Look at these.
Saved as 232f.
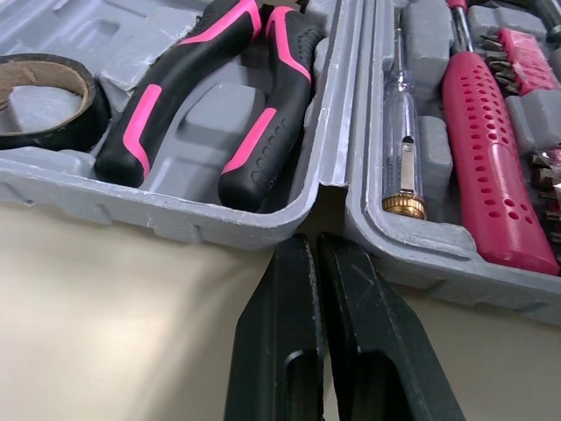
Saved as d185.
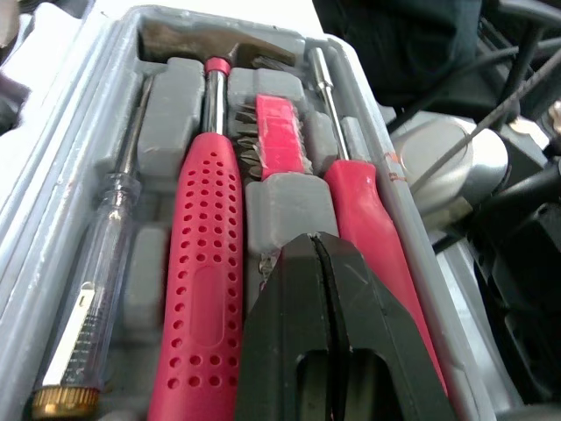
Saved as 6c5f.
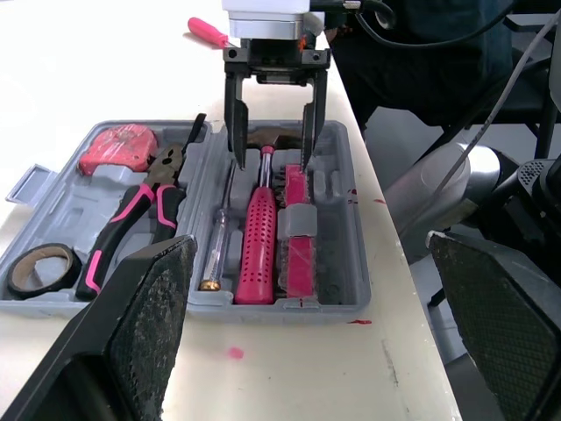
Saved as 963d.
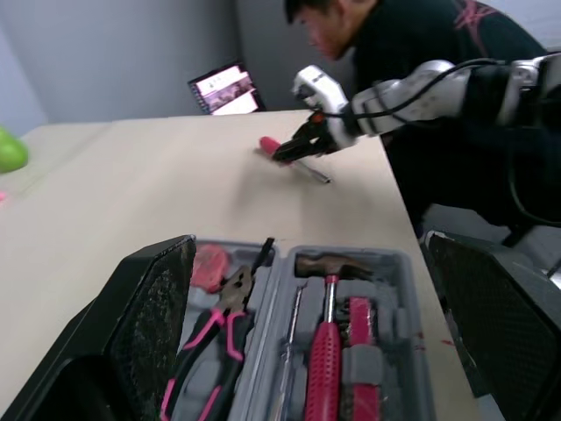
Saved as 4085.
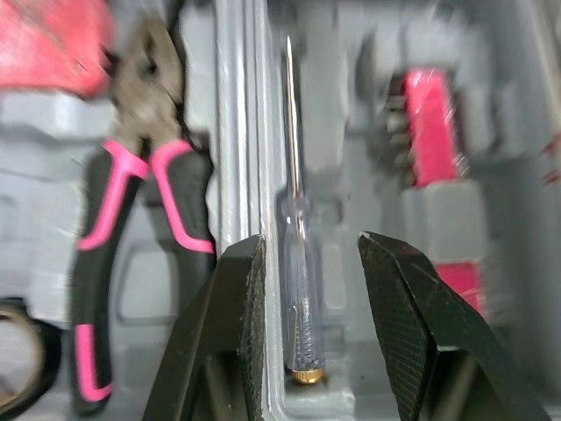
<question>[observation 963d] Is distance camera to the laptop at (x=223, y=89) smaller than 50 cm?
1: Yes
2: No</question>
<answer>2</answer>
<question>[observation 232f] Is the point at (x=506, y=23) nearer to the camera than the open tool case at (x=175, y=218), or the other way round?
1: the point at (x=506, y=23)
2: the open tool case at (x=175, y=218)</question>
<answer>2</answer>
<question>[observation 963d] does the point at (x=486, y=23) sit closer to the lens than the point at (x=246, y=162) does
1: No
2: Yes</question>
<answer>1</answer>
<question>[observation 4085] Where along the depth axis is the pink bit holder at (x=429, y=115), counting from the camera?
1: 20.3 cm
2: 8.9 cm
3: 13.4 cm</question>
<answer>3</answer>
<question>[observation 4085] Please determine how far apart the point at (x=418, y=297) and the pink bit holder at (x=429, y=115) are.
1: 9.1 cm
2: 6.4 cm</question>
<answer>1</answer>
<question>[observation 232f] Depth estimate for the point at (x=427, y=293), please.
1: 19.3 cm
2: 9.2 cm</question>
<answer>2</answer>
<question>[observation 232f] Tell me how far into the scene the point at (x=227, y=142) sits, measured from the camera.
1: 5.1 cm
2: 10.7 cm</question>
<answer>2</answer>
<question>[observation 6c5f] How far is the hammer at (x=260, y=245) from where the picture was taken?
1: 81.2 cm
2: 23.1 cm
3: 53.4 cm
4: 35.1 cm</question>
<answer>2</answer>
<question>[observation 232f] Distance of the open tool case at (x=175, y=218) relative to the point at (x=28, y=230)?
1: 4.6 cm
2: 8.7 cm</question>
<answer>1</answer>
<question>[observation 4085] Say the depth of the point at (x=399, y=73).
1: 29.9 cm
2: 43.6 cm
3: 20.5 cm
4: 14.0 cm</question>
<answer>4</answer>
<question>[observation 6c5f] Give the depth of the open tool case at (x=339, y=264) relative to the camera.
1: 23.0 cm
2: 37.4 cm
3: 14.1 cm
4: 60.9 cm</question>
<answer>1</answer>
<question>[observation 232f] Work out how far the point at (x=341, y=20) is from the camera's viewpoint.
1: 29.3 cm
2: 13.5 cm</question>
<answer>2</answer>
